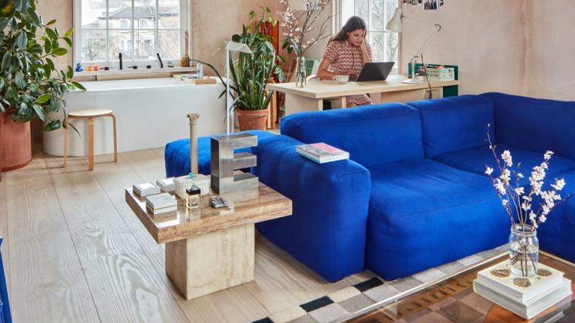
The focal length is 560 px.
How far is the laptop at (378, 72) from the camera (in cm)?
482.4
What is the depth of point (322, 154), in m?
2.922
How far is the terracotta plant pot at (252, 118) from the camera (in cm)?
584.0
